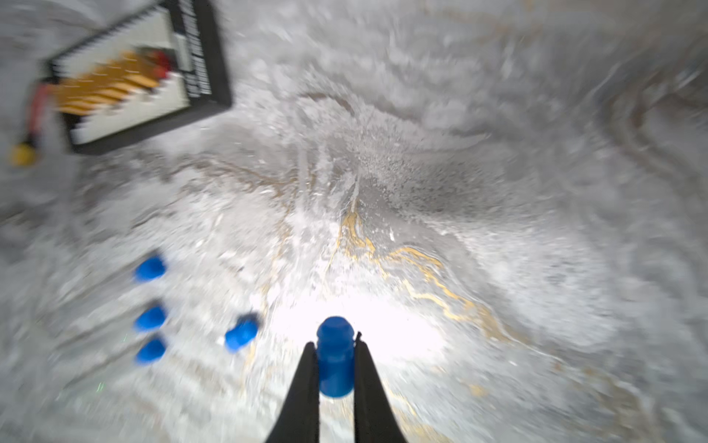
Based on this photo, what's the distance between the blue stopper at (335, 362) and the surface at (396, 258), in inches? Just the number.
3.6
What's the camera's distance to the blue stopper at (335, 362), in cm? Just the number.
8.2
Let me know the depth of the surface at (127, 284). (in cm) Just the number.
22.6
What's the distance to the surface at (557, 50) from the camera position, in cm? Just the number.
13.1
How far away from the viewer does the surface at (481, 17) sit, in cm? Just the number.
13.9
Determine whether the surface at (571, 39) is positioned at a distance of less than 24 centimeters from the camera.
yes
